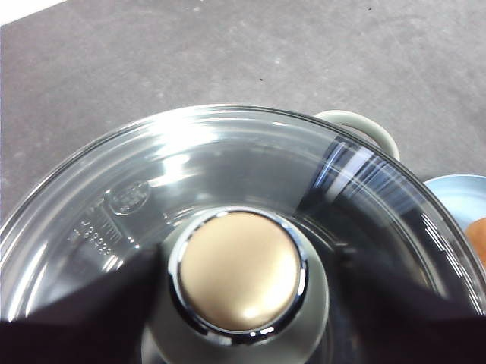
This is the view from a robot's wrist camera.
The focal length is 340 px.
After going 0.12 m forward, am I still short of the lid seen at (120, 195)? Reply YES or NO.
NO

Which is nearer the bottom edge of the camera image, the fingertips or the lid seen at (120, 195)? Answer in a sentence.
The fingertips are closer to the bottom edge than the lid seen at (120, 195).

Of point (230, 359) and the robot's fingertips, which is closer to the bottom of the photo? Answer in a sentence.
Point (230, 359) is closer to the bottom edge than the robot's fingertips.

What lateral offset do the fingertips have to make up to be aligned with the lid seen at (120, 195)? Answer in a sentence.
Laterally, the lid seen at (120, 195) lies away from the gripper tips by 0.08 m left.

